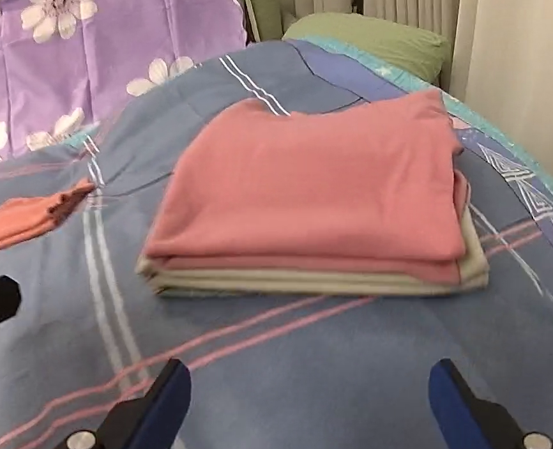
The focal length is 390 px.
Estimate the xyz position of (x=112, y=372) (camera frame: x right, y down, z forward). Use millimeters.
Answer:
(-94, 80, 198)

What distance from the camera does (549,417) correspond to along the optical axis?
0.588 ft

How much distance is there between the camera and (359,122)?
1.028ft

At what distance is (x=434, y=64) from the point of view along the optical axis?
708mm

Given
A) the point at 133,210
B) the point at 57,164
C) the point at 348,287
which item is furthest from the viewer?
the point at 57,164

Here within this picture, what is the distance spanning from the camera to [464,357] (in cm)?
20.9

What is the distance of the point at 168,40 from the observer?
3.307 ft

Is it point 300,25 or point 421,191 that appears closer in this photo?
point 421,191

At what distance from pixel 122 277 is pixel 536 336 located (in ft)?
0.957

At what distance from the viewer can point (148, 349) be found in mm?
210

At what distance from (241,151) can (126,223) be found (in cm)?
11.3

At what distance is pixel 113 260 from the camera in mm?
268

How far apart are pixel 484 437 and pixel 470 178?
35.3 centimetres

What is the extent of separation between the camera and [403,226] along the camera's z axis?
0.224m

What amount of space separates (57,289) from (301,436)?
0.645 feet

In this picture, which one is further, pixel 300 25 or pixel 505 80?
pixel 300 25

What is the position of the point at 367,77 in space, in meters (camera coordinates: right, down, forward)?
(0.145, -0.245, 0.609)

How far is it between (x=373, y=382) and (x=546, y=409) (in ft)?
0.393

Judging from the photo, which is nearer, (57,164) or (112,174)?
(112,174)

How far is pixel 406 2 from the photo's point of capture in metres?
0.850

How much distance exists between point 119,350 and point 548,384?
10.71 inches

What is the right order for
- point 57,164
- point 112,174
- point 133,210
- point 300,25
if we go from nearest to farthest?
point 133,210 < point 112,174 < point 57,164 < point 300,25

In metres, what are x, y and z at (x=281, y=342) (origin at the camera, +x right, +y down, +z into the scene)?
(0.002, 0.066, 0.215)
